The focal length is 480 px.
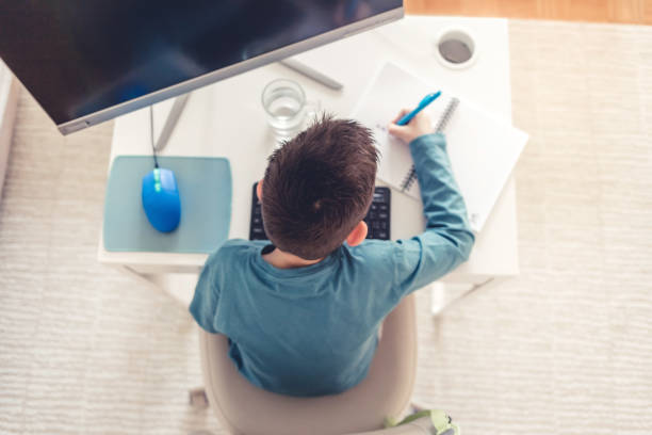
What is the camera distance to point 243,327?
0.75 meters

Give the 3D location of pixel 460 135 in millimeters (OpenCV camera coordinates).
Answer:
(260, -157, 936)

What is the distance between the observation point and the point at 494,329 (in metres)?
1.48

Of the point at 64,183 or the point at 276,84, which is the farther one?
the point at 64,183

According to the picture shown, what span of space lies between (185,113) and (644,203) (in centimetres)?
147

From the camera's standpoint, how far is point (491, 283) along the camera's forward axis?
978mm

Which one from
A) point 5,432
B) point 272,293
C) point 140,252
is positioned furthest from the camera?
point 5,432

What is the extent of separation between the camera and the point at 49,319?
144cm

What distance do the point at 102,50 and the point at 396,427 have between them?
2.18 ft

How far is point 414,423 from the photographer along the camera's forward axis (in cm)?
66

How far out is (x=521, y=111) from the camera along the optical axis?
165 centimetres

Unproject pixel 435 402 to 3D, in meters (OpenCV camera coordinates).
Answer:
(0.32, 0.54, 1.42)

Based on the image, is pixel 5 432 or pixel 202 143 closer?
pixel 202 143

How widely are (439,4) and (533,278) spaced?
0.98 meters

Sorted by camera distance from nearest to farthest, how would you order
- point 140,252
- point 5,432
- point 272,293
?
point 272,293 < point 140,252 < point 5,432

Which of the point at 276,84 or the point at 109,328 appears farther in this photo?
the point at 109,328

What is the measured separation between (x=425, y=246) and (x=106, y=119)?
0.58m

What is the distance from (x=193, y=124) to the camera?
0.94 m

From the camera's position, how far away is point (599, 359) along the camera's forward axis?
1461 mm

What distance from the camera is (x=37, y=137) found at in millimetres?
1588

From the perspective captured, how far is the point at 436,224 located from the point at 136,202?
55 centimetres

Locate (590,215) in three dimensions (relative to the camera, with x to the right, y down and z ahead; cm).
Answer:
(86, -1, 157)

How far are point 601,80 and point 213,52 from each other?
4.79ft
